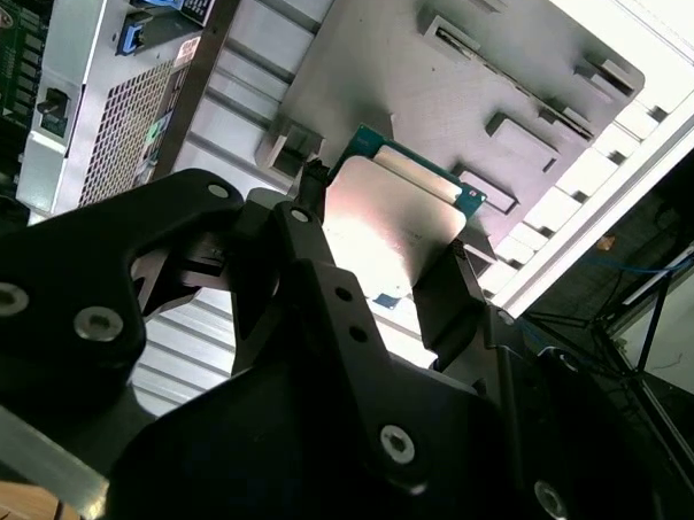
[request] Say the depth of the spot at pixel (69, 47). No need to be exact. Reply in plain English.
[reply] The camera sees the spot at pixel (69, 47) at a depth of 17 centimeters.
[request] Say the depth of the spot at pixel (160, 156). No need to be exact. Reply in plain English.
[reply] The camera sees the spot at pixel (160, 156) at a depth of 35 centimeters.
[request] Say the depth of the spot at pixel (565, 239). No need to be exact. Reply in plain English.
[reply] The camera sees the spot at pixel (565, 239) at a depth of 40 centimeters.
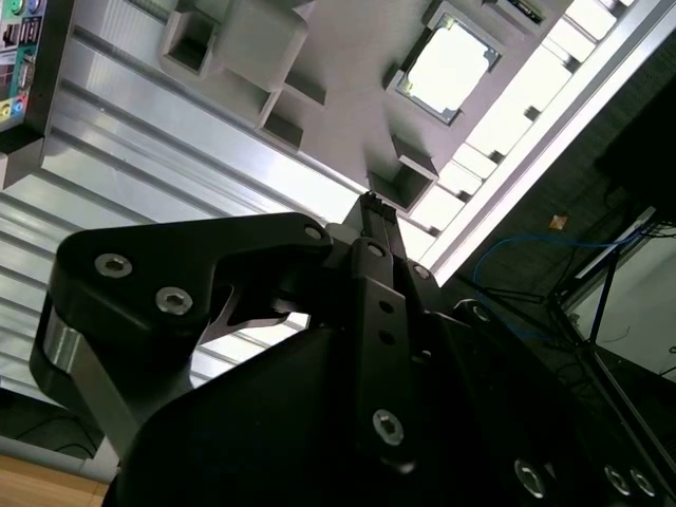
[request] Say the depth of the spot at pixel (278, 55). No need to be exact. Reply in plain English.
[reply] The camera sees the spot at pixel (278, 55) at a depth of 16 centimeters.
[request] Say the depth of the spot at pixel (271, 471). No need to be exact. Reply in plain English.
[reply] The camera sees the spot at pixel (271, 471) at a depth of 6 centimeters.
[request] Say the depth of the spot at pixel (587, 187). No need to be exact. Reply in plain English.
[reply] The camera sees the spot at pixel (587, 187) at a depth of 125 centimeters.
